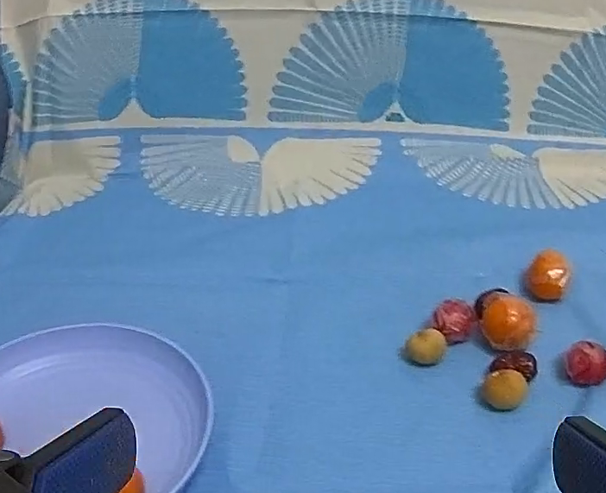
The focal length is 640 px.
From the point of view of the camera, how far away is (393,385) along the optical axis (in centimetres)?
42.3

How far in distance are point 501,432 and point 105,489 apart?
31.4 centimetres

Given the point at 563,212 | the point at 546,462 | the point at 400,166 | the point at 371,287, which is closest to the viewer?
the point at 546,462

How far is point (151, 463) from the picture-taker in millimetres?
365

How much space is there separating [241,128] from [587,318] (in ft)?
1.474

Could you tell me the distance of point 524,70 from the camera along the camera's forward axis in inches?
27.66

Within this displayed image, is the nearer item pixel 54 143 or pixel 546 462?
pixel 546 462

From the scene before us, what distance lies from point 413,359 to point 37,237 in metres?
0.410

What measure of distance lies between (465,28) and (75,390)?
0.558 meters

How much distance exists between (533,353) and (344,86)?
406 millimetres

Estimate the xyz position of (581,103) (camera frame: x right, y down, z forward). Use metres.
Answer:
(0.330, -0.174, 0.709)

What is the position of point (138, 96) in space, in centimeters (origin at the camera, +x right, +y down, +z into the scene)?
(-19.5, -17.7, 73.1)

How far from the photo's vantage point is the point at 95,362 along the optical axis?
1.454 ft

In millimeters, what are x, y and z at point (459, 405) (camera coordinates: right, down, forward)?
(101, 103, 401)

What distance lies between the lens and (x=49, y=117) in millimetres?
730

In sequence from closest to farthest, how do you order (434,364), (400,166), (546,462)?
(546,462) → (434,364) → (400,166)

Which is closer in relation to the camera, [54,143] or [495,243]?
[495,243]

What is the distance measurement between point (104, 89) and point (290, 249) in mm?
329

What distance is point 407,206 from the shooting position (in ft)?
2.047

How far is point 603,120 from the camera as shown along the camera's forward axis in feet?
2.341

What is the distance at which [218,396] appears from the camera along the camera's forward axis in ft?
1.400

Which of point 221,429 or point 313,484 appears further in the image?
point 221,429

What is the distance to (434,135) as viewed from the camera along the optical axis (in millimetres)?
731
